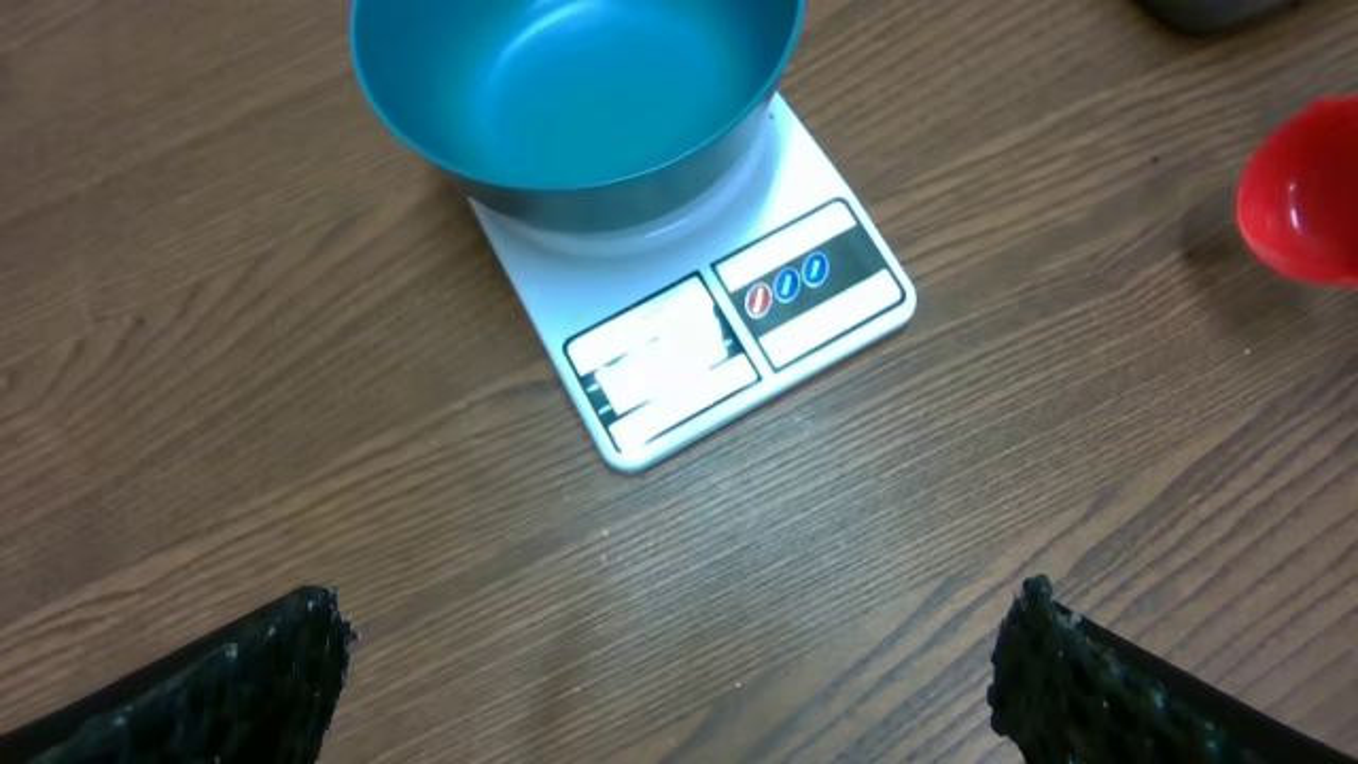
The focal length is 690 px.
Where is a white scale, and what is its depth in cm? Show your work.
Location: (701, 306)
Edge pixels: (545, 342), (848, 185)
Span in pixels = √((848 - 545)² + (342 - 185)²) = 341 px
Real span ≈ 15.1 cm
Depth = focal length · real span / span in pixels = 690 · 15.1 / 341 = 30.6 cm
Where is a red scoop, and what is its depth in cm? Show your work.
Location: (1299, 183)
Edge pixels: (1297, 115), (1297, 279)
Span in pixels = 279 - 115 = 164 px
Real span ≈ 6.0 cm
Depth = focal length · real span / span in pixels = 690 · 6.0 / 164 = 25.2 cm
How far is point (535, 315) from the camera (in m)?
0.299
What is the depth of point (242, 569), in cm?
29.6
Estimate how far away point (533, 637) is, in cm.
27.9
